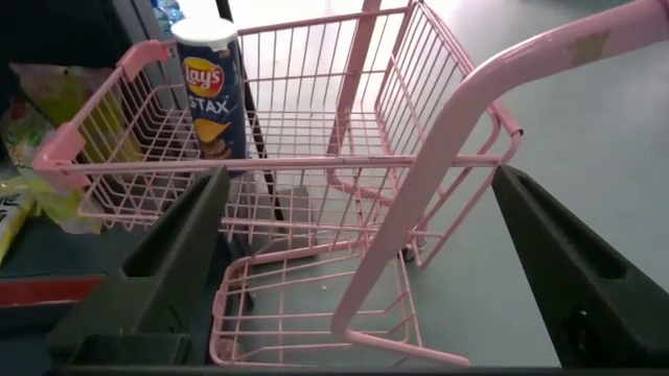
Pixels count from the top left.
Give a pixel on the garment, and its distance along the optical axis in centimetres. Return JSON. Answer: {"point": null, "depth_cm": null}
